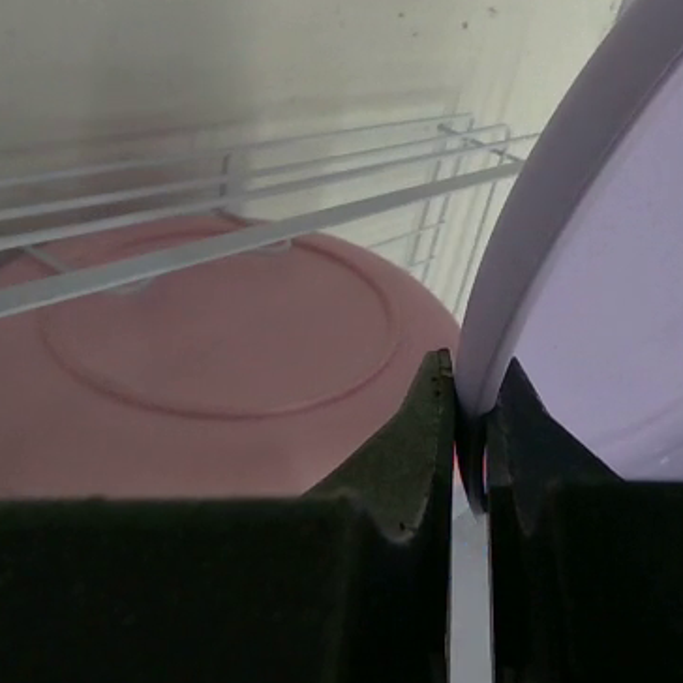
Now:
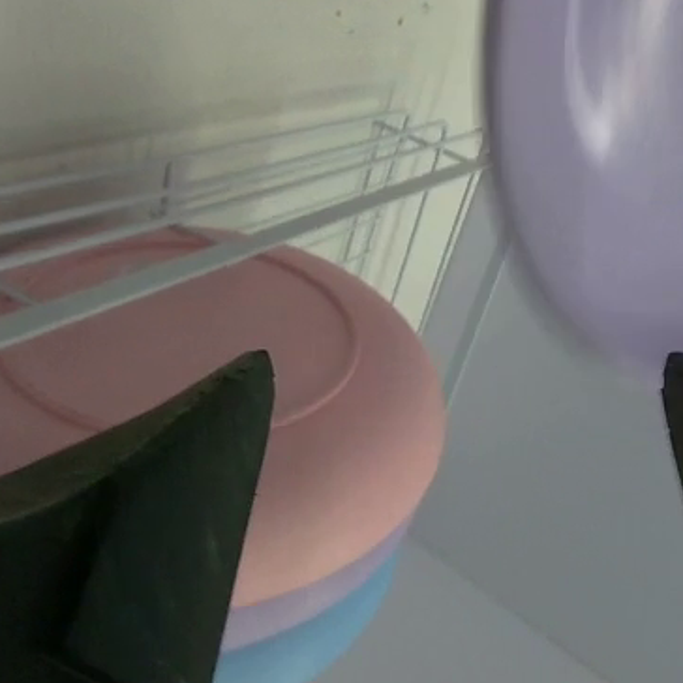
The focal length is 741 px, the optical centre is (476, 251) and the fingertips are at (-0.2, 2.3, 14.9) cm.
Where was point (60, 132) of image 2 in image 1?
[124, 119]
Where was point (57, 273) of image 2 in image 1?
[101, 246]
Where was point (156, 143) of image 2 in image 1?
[218, 136]
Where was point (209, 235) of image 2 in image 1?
[247, 219]
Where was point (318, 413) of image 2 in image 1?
[339, 400]
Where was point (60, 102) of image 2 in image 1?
[124, 91]
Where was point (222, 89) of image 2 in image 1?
[283, 87]
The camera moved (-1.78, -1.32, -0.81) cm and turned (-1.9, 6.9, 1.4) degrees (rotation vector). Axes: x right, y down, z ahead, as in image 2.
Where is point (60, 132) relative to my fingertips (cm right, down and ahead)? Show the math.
In image 1: (124, 119)
Lens distortion: small
Without the rotation = (124, 119) rotated by (1.9, -6.9, -1.4) degrees = (1, 94)
Shift in x = 1 - 60 = -59 px
Pixels from centre = 1 - 476 = -475 px
Depth = (focal length × move right - pixels from centre × move ahead) / shift = (741 × (-1.78) - (-475) × (-0.81)) / (-59) = (-1318.98 - 384.75) / (-59) = -1703.73 / (-59) = 28.9 cm
Right of the camera ≈ -16.4 cm
Down from the camera ≈ -4.7 cm
Offset = (right, down, depth) - fingertips = (-16.4, -4.7, 28.9) - (-0.2, 2.3, 14.9) = (-16.2, -7.0, 14.0) cm
Between the fingers? no
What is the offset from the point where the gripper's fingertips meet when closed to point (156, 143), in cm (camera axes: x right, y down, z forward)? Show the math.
In image 1: (218, 136)
Lens distortion: small
Without the rotation = (218, 136) rotated by (1.9, -6.9, -1.4) degrees = (108, 112)
Shift in x = 108 - 156 = -48 px
Pixels from centre = 108 - 476 = -368 px
Depth = (focal length × move right - pixels from centre × move ahead) / shift = (741 × (-1.78) - (-368) × (-0.81)) / (-48) = (-1318.98 - 298.08) / (-48) = -1617.06 / (-48) = 33.7 cm
Right of the camera = (x - centre x) × depth / focal length = (156 - 476) × 33.7 / 741 = -14.6 cm
Down from the camera = (y - centre y) × depth / focal length = (143 - 251) × 33.7 / 741 = -4.9 cm
Offset = (right, down, depth) - fingertips = (-14.6, -4.9, 33.7) - (-0.2, 2.3, 14.9) = (-14.4, -7.2, 18.8) cm
Between the fingers? no
